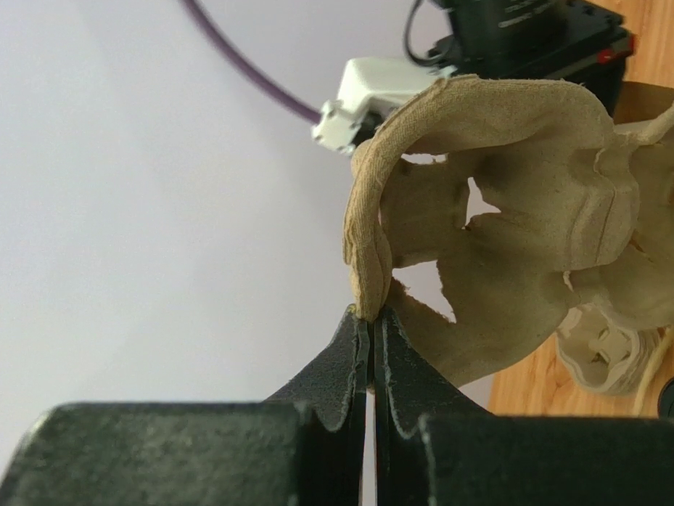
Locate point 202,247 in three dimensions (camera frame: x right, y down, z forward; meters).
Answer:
(-0.185, -0.007, 0.667)

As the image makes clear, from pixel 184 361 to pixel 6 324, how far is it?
8.40 inches

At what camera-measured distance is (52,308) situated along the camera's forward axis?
2.034 feet

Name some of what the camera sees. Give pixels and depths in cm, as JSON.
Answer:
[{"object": "beige moulded-pulp cup carrier", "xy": [559, 208], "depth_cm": 15.8}]

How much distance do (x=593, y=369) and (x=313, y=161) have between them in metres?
0.48

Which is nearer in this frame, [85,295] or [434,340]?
[434,340]

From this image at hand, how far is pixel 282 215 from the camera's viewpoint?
699mm

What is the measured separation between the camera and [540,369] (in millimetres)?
735

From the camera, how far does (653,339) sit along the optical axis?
0.51 metres

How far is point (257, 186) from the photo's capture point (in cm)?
68.4

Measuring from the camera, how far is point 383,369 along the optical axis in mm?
91

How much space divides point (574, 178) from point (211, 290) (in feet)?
1.93

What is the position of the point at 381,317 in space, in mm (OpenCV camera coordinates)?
(12, 17, 126)

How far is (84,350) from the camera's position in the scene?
0.63 meters

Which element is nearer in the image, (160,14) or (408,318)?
(408,318)

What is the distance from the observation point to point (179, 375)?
673 millimetres

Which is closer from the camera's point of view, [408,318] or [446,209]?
[408,318]

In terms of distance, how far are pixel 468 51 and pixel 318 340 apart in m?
0.55
